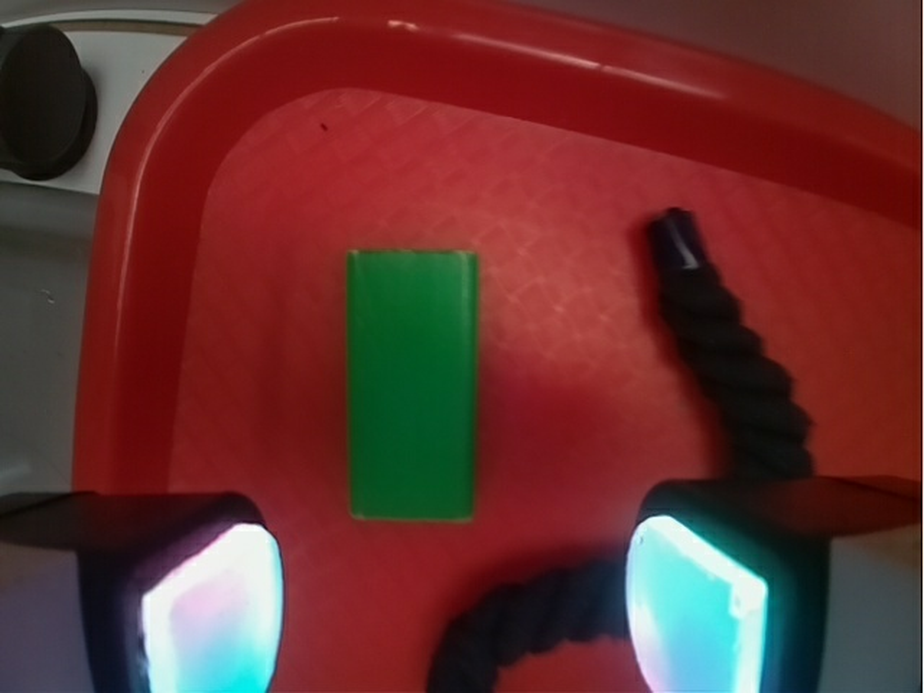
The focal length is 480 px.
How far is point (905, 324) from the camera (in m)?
0.143
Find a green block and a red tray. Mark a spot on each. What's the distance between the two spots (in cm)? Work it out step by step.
Green block: at (412, 302), depth ≈ 12.9 cm
Red tray: at (306, 133), depth ≈ 14.1 cm
Difference across the image ≈ 6.2 cm
Depth difference = 14.1 - 12.9 = 1.2 cm
Straight-line distance = sqrt(difference across the image^2 + depth difference^2) = sqrt(6.2^2 + 1.2^2) = 6.3 cm
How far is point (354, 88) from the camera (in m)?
0.141
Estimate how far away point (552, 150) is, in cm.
14.2
